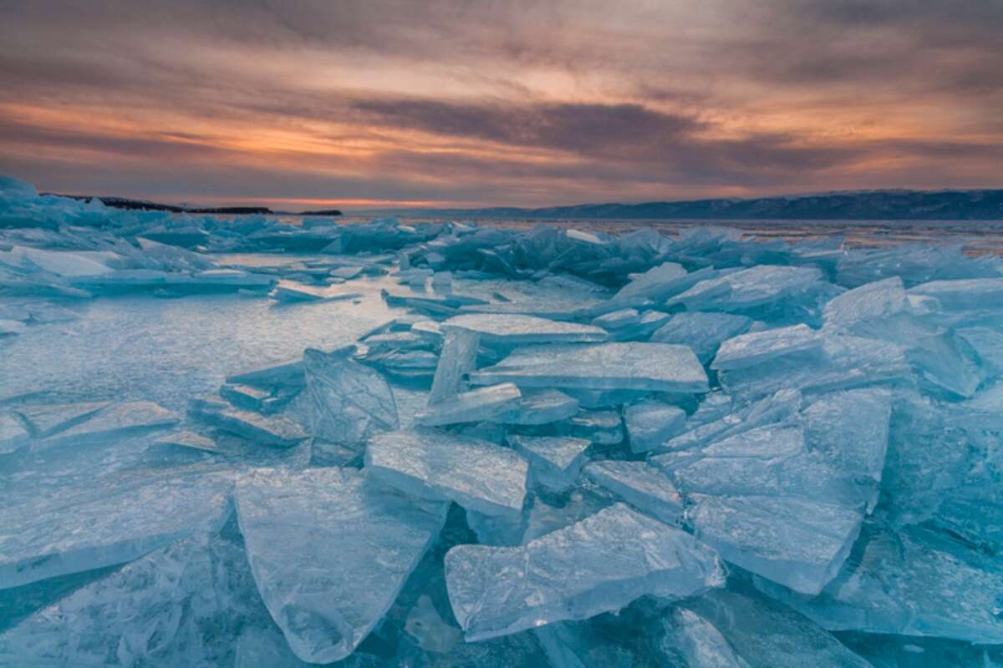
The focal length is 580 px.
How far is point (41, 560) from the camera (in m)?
1.690
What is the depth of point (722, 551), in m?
1.915
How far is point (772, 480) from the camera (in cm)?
222.2
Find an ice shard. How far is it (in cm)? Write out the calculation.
Position in the image: (576, 572)
Edges: (450, 594), (710, 550)
Apparent size = sqrt((710 - 450)^2 + (594 - 550)^2) = 264 px
Real size ≈ 78.0 cm
Depth = focal length * real size / apparent size = 580 * 78.0 / 264 = 171.4 cm
